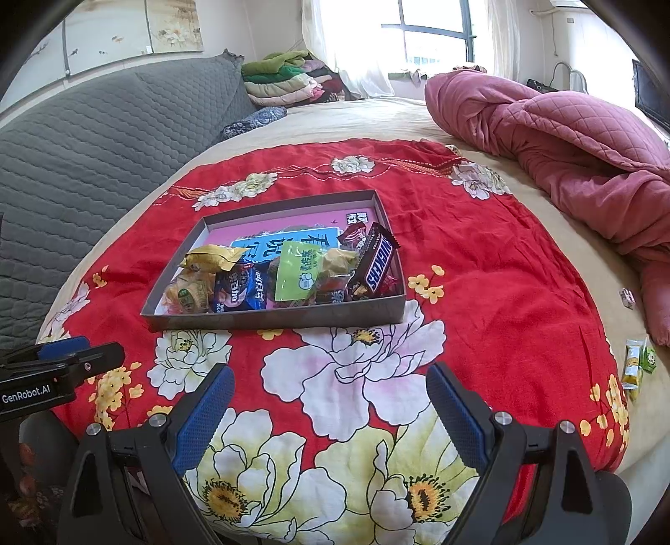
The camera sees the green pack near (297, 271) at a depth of 24.4cm.
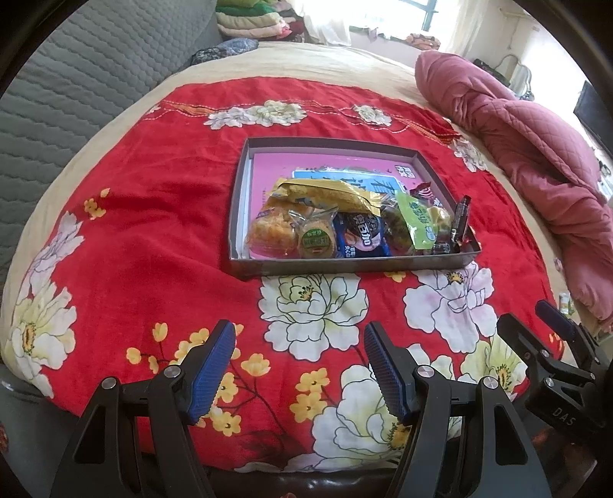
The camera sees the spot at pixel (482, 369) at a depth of 18.4cm.
